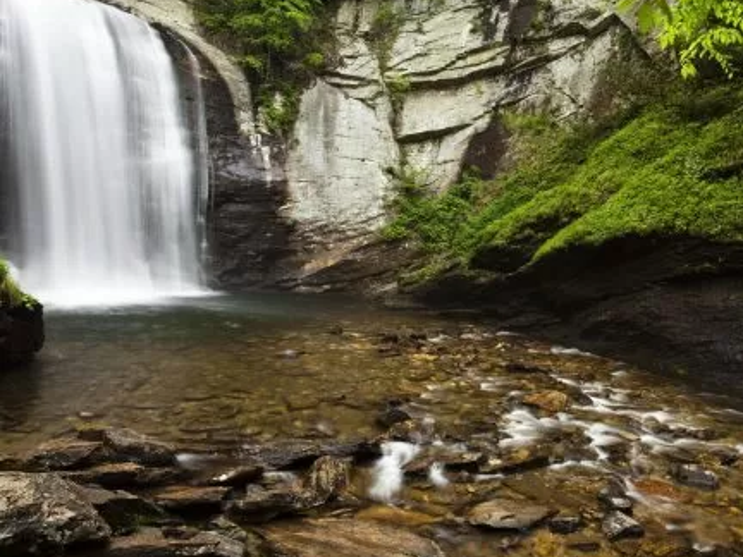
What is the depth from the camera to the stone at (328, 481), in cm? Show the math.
Edge pixels: (327, 455), (327, 502)
Real size across the view: about 29.7 cm
Size in pixels = 502 - 455 = 47 px
Focal length: about 570 px
Depth = focal length * real size / size in pixels = 570 * 29.7 / 47 = 360.2 cm
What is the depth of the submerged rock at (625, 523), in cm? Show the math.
Edge pixels: (601, 526), (641, 526)
Real size across the view: about 22.1 cm
Size in pixels = 641 - 601 = 40 px
Depth = focal length * real size / size in pixels = 570 * 22.1 / 40 = 314.9 cm
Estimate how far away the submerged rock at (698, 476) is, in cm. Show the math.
Edge pixels: (671, 471), (719, 480)
Real size across the view: about 32.6 cm
Size in pixels = sqrt((719 - 671)^2 + (480 - 471)^2) = 49 px
Depth = focal length * real size / size in pixels = 570 * 32.6 / 49 = 379.2 cm
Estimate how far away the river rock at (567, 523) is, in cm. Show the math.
Edge pixels: (547, 521), (581, 526)
Real size across the view: about 19.1 cm
Size in pixels = sqrt((581 - 547)^2 + (526 - 521)^2) = 34 px
Depth = focal length * real size / size in pixels = 570 * 19.1 / 34 = 320.2 cm
